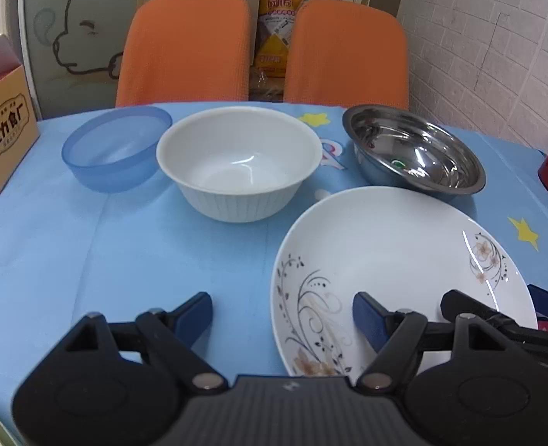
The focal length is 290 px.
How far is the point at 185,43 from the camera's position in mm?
602

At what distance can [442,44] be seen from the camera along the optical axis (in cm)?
67.8

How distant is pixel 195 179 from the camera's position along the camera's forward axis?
0.220 m

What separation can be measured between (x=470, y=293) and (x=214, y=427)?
0.194 m

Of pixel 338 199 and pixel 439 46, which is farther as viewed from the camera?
pixel 439 46

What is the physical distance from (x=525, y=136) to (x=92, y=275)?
771 mm

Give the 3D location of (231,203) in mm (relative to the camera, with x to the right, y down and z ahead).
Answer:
(-25, -11, 168)

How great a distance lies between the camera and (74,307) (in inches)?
5.63

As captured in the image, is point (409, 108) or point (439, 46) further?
point (409, 108)

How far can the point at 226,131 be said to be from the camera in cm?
23.1

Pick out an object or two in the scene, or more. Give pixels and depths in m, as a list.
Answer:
- white floral plate [393,256]: 0.188 m
- translucent blue bowl [115,148]: 0.242 m
- steel bowl [412,148]: 0.260 m
- white ribbed bowl [238,163]: 0.240 m

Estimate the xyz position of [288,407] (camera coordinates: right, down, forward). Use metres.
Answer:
(0.002, 0.038, 0.051)

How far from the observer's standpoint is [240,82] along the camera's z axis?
64.6 centimetres

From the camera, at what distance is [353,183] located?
0.244m

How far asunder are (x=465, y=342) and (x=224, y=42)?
739 mm

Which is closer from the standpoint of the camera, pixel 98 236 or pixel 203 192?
pixel 203 192

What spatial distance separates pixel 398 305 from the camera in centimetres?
16.3
